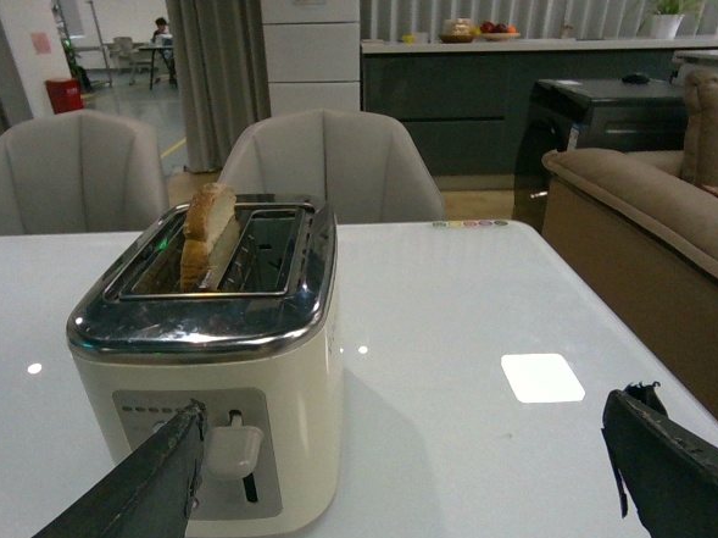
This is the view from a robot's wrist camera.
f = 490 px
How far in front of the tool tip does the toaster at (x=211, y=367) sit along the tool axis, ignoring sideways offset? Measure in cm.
Still 12.0 cm.
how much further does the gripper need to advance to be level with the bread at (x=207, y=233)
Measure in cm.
23.6 cm along the approach axis.
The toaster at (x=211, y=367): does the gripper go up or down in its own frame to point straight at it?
It's down.
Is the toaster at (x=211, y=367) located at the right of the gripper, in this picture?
nope
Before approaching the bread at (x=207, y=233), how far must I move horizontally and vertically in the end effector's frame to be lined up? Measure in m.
You'd move 0.104 m to the left and 0.059 m down.
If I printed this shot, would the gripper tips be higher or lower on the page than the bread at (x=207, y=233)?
In the shot, the gripper tips appear lower than the bread at (x=207, y=233).
